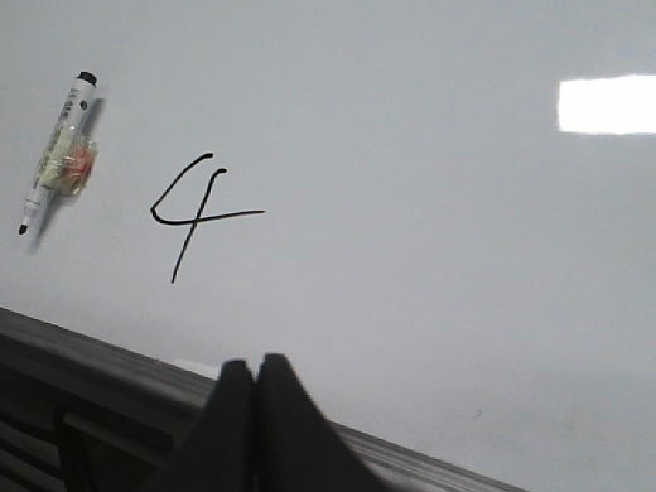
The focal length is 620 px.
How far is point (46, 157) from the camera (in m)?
0.458
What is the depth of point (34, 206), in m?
0.466
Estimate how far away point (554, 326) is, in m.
0.269
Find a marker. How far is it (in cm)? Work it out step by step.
Location: (80, 99)
Opposite edges: (22, 233), (90, 73)
Apparent span = sqrt((90 - 22)^2 + (233 - 73)^2) = 174 px
Actual span ≈ 13.0 cm
Distance = focal length * actual span / apparent span = 620 * 13.0 / 174 = 46.3 cm
